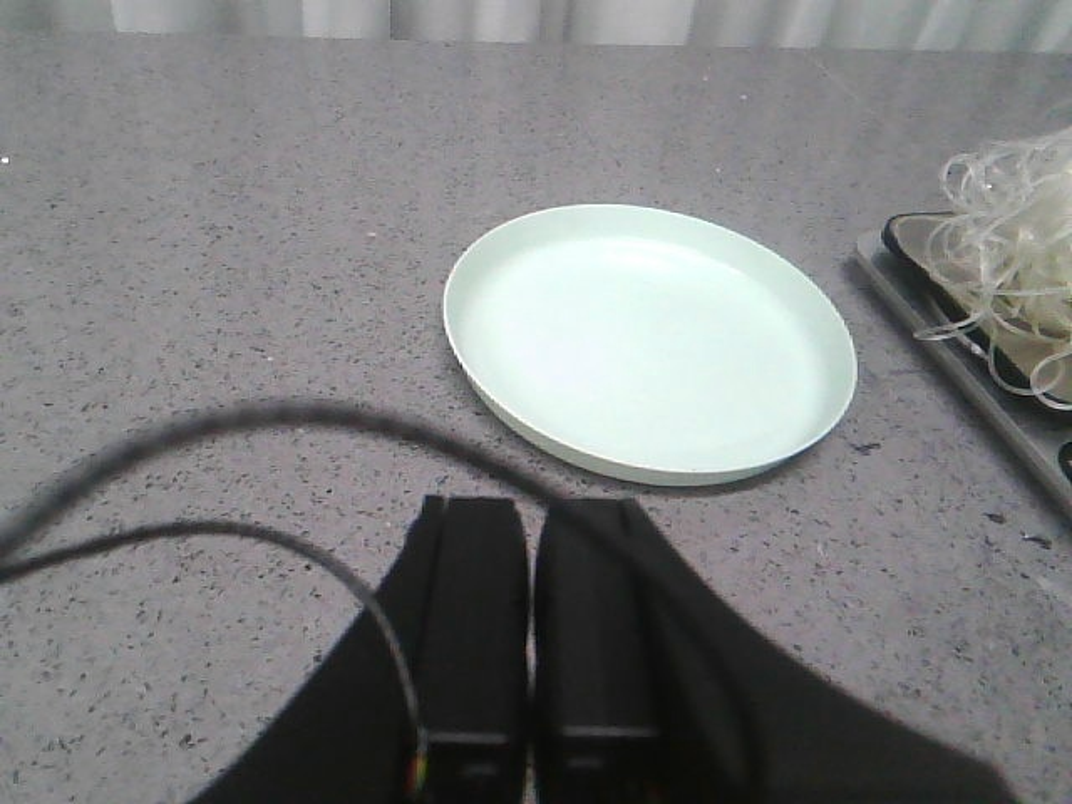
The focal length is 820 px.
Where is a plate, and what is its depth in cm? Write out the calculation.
Pixel: (649, 344)
Endpoints: (444, 295), (850, 396)
Span in the image = sqrt((850 - 444)^2 + (396 - 295)^2) = 418 px
Physical span ≈ 17.8 cm
Distance = focal length * physical span / span in the image = 820 * 17.8 / 418 = 34.9 cm
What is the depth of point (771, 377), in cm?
37.0
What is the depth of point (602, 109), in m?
0.571
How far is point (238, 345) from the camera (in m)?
0.354
